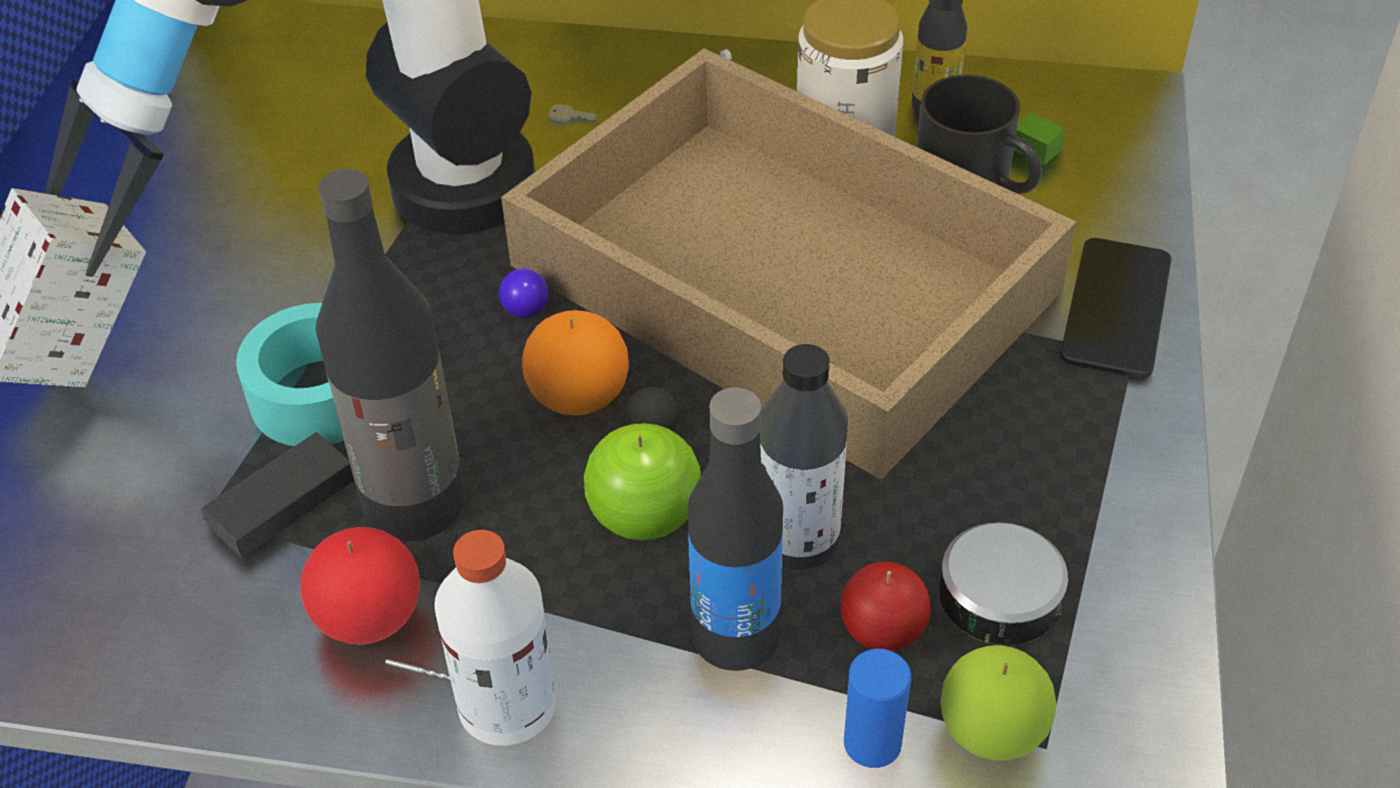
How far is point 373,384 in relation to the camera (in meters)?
1.077

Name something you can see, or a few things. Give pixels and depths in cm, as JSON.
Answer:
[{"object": "cylinder", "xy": [876, 707], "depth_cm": 101.2}]

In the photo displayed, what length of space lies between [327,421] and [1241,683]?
112.3 centimetres

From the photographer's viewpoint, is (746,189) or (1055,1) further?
(1055,1)

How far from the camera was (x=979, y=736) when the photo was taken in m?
1.030

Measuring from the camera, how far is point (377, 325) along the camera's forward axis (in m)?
1.053

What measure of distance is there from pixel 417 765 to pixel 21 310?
0.453 meters

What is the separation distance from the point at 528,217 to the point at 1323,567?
32.37 inches

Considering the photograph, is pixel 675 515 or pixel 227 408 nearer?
pixel 675 515

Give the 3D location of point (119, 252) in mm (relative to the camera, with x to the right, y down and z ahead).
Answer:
(-431, -105, 1230)

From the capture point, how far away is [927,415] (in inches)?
48.99

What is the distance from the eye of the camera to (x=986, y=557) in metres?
1.135

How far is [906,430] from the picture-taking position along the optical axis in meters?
1.223

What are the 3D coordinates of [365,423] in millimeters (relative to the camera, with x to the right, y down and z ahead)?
(-224, 20, 1107)

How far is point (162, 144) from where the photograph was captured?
151.8 centimetres

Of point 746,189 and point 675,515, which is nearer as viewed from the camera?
point 675,515

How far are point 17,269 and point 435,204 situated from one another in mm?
342

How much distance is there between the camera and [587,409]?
1.249m
